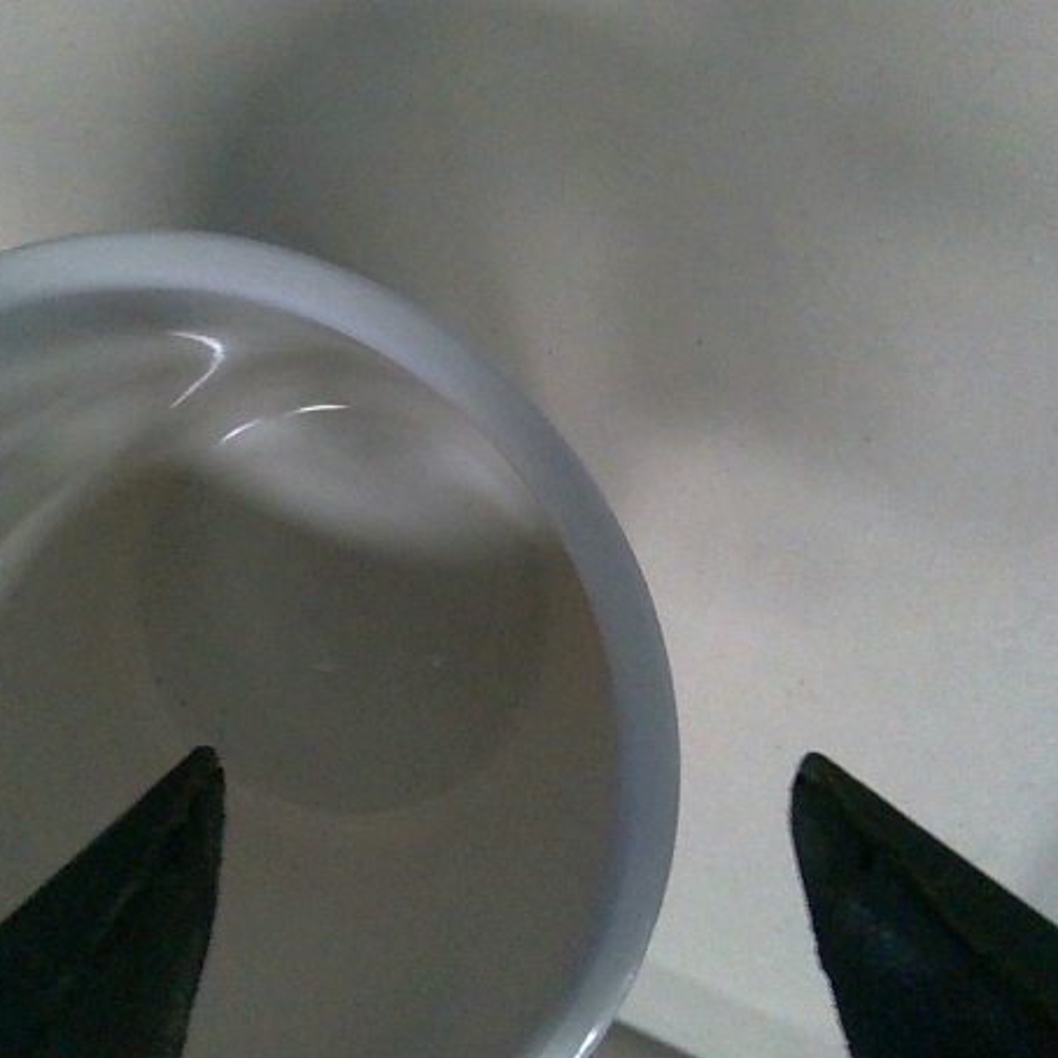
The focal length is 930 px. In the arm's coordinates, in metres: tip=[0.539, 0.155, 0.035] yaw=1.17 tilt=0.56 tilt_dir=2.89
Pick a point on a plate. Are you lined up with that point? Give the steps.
Plate: at (828, 269)
Going straight down, the gripper lands at: (506, 713)
Error right in the picture: about 0.051 m
Error up in the picture: about 0.074 m
Picture right, in the arm's axes = (cos(yaw), sin(yaw)) = (cos(1.17), sin(1.17)) = (0.390, 0.921)
Picture up, in the arm's axes = (-sin(yaw), cos(yaw)) = (-0.921, 0.390)
Move = error right * picture right + error up * picture up = 0.051 * (0.390, 0.921) + 0.074 * (-0.921, 0.390) = (-0.048, 0.076) m
New position = tip + move = (0.539, 0.155) + (-0.048, 0.076) = (0.491, 0.231) m
Length of the move = sqrt((-0.048)^2 + 0.076^2) = 0.090 m
Lined up (within 0.02 m)? 0.090 >= 0.02, so no
